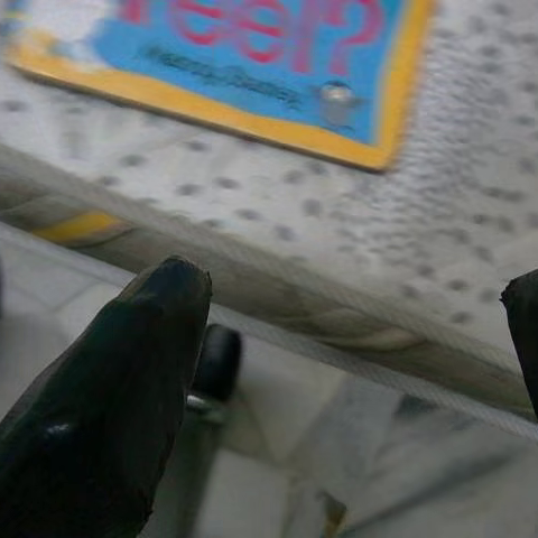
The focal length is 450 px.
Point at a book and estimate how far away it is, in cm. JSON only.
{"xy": [241, 56], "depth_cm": 19.9}
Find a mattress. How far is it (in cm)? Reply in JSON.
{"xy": [522, 169], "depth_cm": 22.6}
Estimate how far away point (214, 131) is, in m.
0.203
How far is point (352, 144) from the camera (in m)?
0.210
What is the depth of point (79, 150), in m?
0.197
